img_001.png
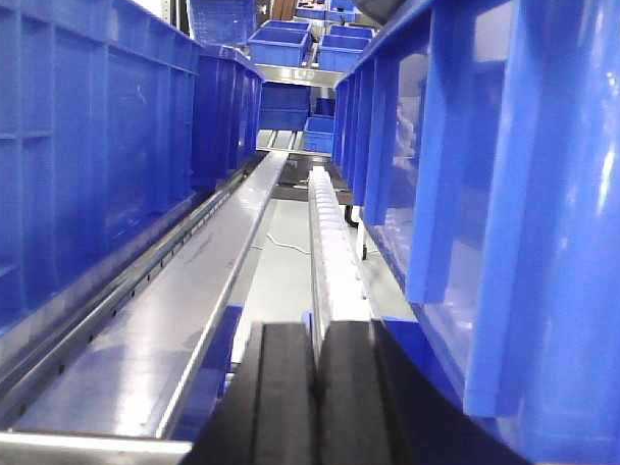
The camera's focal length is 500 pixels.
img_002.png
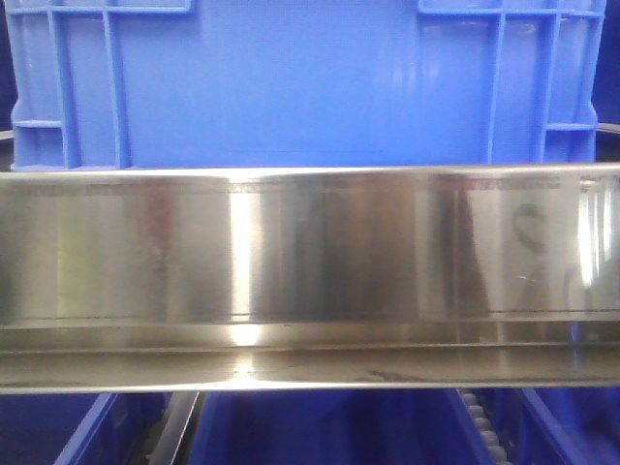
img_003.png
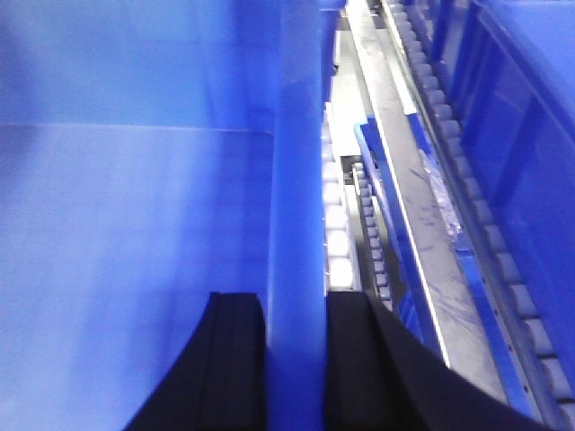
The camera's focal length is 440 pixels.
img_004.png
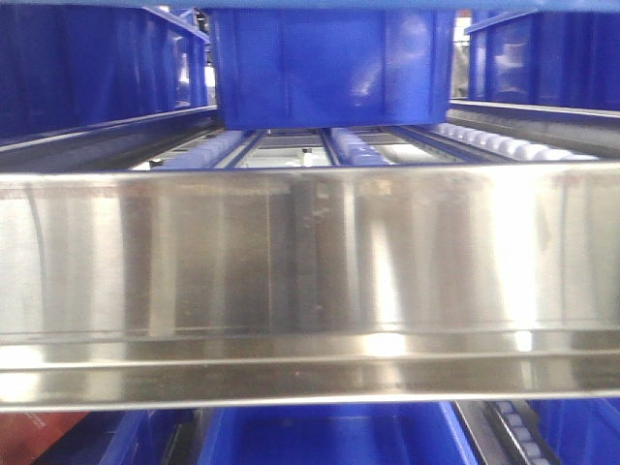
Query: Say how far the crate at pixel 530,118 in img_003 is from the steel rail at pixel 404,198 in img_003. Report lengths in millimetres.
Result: 135
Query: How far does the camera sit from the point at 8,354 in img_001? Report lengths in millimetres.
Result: 232
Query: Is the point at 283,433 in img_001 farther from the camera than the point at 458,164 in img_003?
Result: No
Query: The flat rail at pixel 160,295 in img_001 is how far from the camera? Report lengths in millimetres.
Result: 284
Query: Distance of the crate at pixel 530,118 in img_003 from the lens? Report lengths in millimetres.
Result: 384
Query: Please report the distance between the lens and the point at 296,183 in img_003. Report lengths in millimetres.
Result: 149
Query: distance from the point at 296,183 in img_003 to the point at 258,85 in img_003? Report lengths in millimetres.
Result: 170
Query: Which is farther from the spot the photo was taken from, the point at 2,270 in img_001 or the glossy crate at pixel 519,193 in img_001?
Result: point at 2,270 in img_001
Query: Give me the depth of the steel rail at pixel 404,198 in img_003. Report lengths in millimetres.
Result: 462
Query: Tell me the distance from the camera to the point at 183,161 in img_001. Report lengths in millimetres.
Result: 520
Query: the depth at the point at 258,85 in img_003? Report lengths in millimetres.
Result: 302
